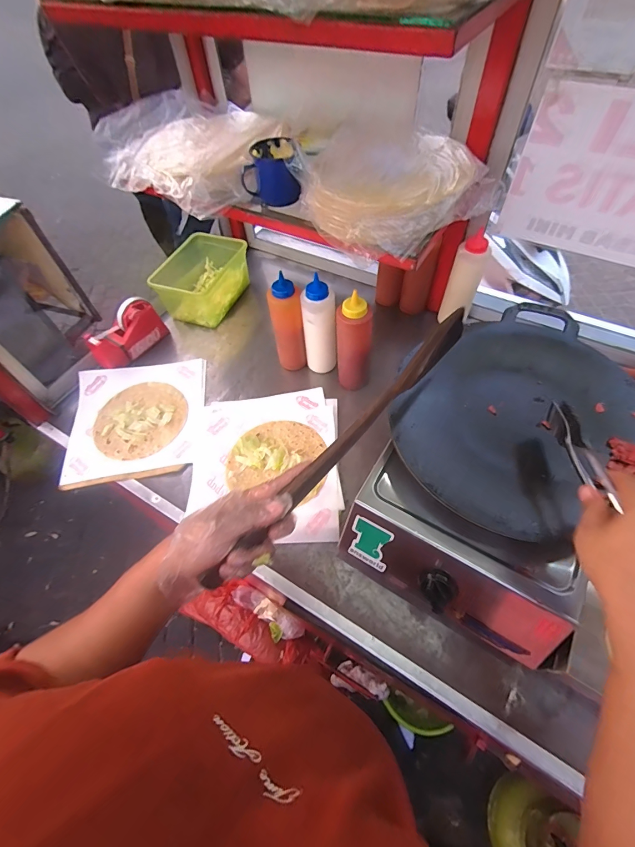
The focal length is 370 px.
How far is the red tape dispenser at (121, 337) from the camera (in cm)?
78.3
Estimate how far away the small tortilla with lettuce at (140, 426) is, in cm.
71.7
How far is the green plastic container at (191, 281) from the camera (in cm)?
88.8
